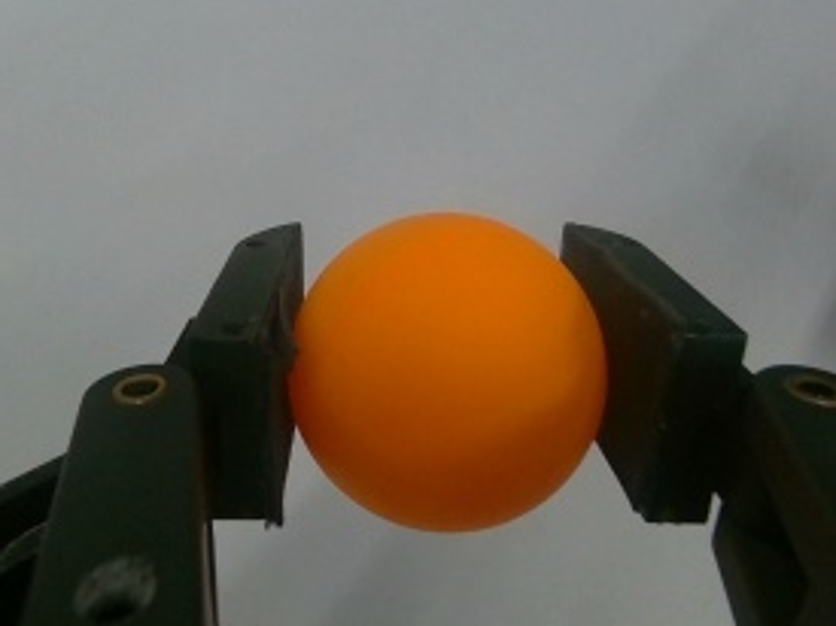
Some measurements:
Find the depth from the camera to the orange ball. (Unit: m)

about 0.080 metres

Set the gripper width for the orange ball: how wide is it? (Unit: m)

about 0.041 metres

